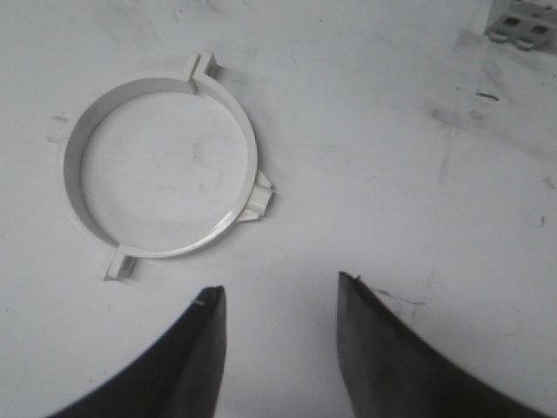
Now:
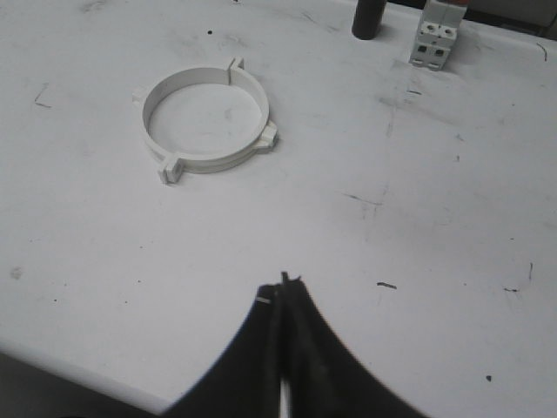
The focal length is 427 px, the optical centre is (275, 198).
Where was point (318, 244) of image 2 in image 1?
[331, 373]
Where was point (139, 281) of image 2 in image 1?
out of view
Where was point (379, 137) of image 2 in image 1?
[426, 185]
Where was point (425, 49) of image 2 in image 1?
[517, 22]
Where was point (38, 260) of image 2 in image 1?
out of view
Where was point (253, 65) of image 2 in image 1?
[232, 53]
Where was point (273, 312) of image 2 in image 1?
on the gripper
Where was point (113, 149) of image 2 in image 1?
[33, 222]
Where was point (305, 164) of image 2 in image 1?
[314, 238]
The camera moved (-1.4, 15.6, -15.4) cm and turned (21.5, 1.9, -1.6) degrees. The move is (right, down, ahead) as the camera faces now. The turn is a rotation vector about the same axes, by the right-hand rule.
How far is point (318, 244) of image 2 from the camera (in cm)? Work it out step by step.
In image 1: (331, 373)
Lens distortion: small
Corrected for the turn = (331, 373) rotated by (-21.5, -1.9, 1.6) degrees = (321, 608)
Parallax in y = 608 - 244 = 364 px
Pixels from centre = 608 - 198 = 410 px
Depth = (focal length * move down - pixels from centre * move ahead) / parallax = (427 * 15.6 - 410 * (-15.4)) / 364 = (6661.2 - (-6314)) / 364 = 12975.2 / 364 = 35.6 cm
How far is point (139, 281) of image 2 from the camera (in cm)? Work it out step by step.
In image 1: out of view, so can't triangulate
Estimated depth ≈ 33.9 cm
